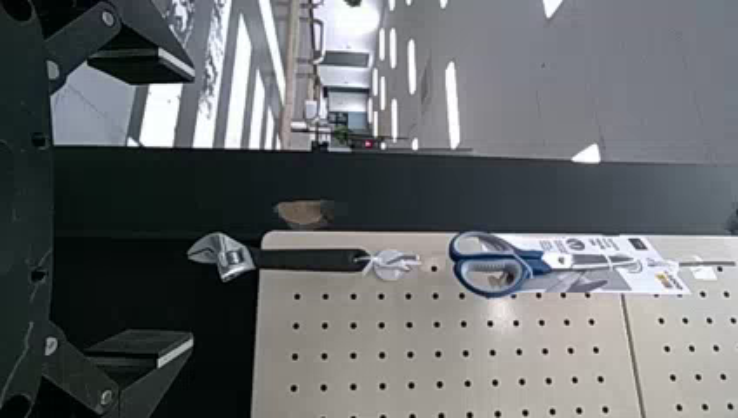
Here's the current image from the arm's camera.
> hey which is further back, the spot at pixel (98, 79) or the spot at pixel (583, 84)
spot at pixel (583, 84)
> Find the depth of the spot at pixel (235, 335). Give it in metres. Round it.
0.4
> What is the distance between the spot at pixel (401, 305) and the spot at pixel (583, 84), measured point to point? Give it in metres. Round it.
2.5
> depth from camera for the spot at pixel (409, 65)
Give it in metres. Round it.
6.0
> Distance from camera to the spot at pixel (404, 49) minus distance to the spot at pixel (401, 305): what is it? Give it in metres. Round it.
5.7
